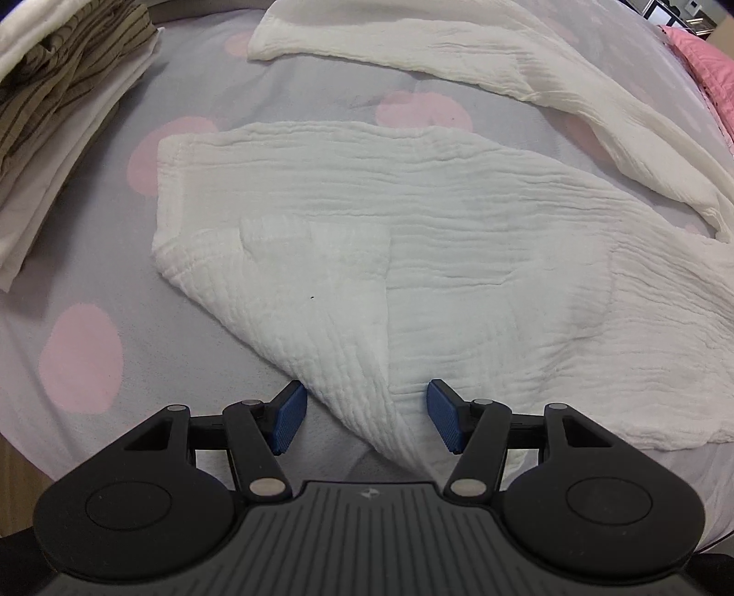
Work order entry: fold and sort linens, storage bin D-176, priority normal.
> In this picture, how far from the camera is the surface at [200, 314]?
The camera is 16.9 centimetres from the surface at [200, 314].
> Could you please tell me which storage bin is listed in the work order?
Bin D-176
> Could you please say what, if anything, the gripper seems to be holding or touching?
The gripper's open fingers are at the near edge of a white crinkled cloth, but they don't appear to be gripping it.
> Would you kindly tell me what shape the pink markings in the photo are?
The pink markings are roundish dots.
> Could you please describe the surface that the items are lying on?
They are lying on a grey fabric sheet with large pink dots.
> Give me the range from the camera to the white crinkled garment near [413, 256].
I'd say 18.9 centimetres.
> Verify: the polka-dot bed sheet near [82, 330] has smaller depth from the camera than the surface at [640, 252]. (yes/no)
Yes
